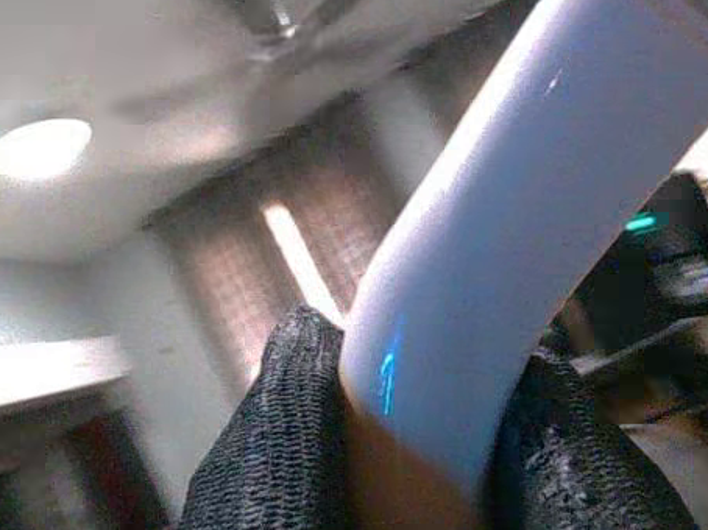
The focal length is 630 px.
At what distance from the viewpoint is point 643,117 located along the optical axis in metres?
0.07

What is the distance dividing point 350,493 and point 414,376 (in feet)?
0.05

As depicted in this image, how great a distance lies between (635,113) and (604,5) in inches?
0.48

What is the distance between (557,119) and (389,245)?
23 mm

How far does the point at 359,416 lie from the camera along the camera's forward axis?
6.7 cm

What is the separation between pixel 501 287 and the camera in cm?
6.9

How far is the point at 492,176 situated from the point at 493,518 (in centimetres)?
3.7

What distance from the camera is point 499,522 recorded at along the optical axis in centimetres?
6.6

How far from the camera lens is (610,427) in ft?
0.21

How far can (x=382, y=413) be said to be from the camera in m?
0.07

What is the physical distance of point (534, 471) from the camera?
0.06 meters

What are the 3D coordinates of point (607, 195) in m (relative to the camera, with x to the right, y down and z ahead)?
(0.028, -0.008, 0.071)

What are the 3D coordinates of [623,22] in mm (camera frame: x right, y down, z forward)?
(29, -26, 69)

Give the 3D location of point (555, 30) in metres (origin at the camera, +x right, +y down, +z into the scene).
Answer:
(0.022, -0.026, 0.072)

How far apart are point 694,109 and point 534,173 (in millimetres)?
22

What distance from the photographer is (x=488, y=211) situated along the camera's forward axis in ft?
0.23

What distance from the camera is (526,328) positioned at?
0.229 feet
